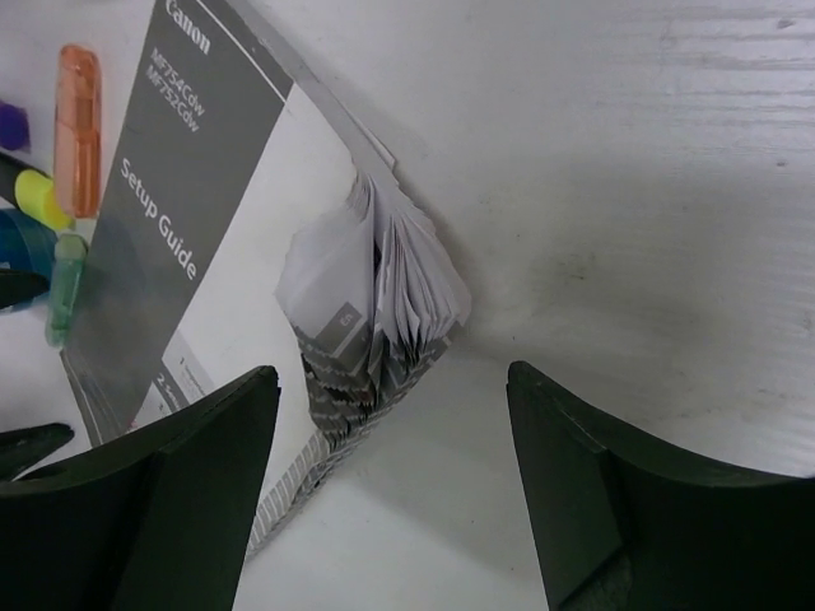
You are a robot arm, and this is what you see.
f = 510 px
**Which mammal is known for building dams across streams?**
The beaver

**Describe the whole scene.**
A Canon setup guide with a grey and white cover lies on a pale, scuffed surface, with its pages bent and bunched up along one edge. Several colourful objects, including translucent orange and green ones, sit at the left. Dark gripper fingers reach in from the bottom of the view.

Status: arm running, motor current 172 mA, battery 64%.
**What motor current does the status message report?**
The motor current is 172 mA.

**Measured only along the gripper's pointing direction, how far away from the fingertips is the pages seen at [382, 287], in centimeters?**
approx. 0.7 cm

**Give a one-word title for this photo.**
Manual

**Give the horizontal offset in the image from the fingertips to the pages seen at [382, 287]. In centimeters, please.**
0.2 cm left

